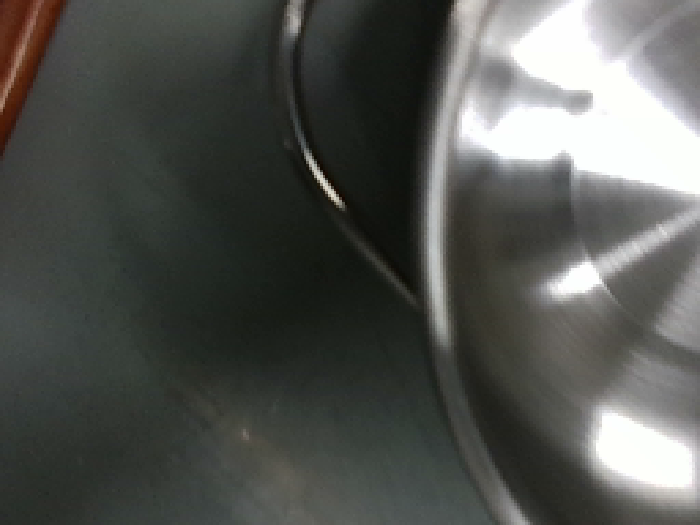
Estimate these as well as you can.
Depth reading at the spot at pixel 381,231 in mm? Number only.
141
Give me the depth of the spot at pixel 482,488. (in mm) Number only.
92
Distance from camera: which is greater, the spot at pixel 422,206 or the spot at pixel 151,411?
spot at pixel 151,411
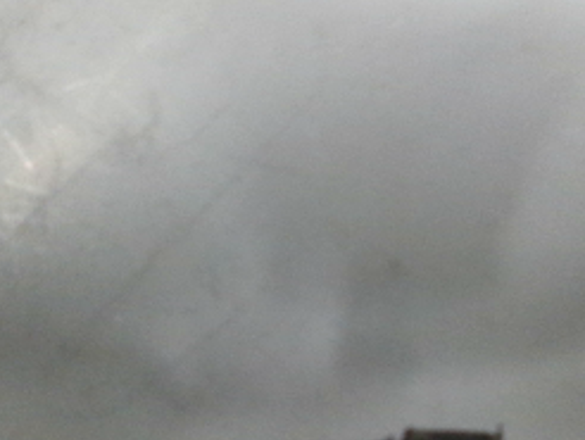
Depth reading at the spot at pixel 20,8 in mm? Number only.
90
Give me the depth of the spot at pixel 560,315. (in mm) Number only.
89
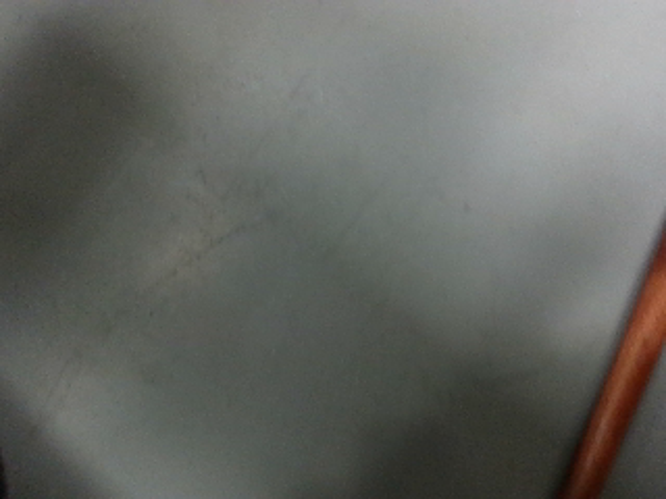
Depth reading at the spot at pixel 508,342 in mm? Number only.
171
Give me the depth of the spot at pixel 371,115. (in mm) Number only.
186
